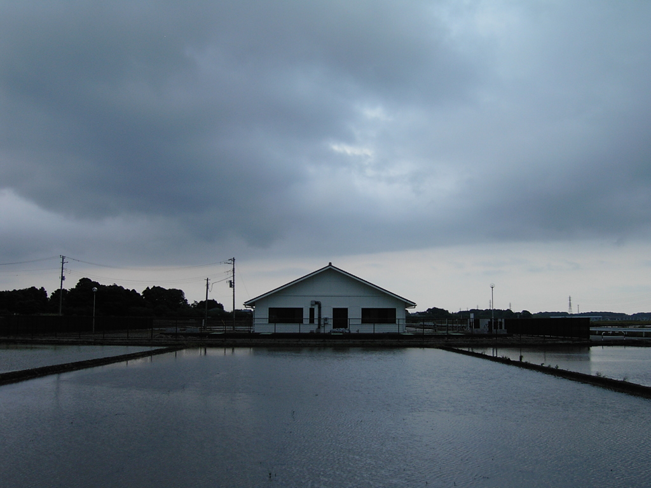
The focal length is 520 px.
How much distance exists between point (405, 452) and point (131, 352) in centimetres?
1653

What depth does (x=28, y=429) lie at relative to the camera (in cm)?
771

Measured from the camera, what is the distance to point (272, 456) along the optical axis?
257 inches

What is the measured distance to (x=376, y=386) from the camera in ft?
40.1

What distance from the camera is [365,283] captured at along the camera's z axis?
33.7m

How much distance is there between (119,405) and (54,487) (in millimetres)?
4290

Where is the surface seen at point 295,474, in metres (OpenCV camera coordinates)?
(-0.34, 2.62, 5.87)

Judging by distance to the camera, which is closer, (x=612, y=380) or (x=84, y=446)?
(x=84, y=446)

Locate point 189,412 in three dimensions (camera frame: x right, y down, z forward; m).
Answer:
(-2.36, 2.93, 9.01)

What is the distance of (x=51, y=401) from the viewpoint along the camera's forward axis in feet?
33.0

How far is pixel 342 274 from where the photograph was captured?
3416 cm

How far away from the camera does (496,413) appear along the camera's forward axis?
9.25 m

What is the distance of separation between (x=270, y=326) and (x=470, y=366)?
18318 mm

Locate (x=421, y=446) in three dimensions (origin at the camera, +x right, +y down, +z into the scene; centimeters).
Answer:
(130, 276, 705)

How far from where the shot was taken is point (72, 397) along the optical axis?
10.5 m

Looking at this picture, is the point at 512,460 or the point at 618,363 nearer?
the point at 512,460

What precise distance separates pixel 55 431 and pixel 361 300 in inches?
1065

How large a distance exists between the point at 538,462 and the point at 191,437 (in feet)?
15.3

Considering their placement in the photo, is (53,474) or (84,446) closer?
(53,474)

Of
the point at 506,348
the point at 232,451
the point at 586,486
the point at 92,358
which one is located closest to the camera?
the point at 586,486

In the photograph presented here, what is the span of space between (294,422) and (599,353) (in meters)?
20.3

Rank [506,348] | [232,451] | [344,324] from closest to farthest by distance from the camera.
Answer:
[232,451] < [506,348] < [344,324]

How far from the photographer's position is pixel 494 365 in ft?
58.1
